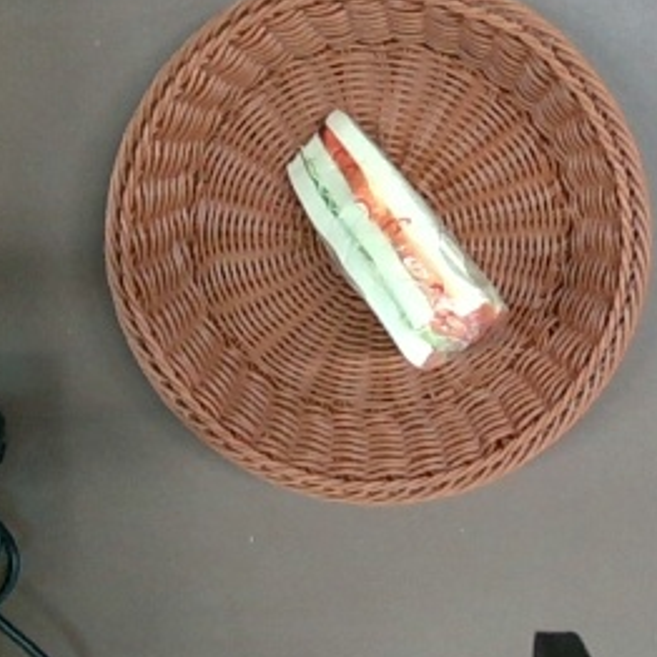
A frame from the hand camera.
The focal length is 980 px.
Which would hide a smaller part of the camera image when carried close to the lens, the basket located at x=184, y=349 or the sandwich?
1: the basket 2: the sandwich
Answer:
2: the sandwich
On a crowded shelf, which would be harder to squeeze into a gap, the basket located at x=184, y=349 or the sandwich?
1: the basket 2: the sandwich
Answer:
1: the basket
